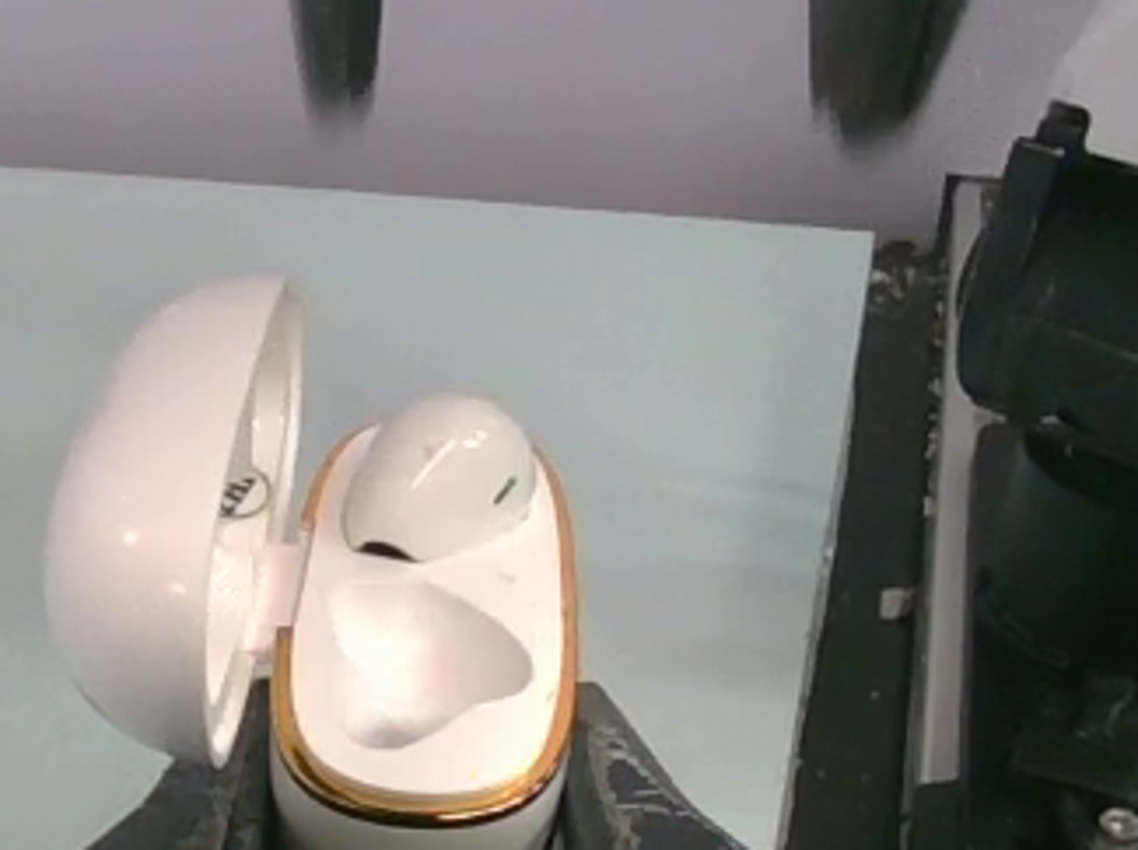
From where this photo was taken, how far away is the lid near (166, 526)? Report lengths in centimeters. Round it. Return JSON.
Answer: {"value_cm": 10}
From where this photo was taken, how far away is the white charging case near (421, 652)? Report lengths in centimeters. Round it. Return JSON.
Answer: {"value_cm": 12}
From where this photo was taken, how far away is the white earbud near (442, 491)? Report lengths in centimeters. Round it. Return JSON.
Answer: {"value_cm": 13}
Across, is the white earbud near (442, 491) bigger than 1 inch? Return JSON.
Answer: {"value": false}
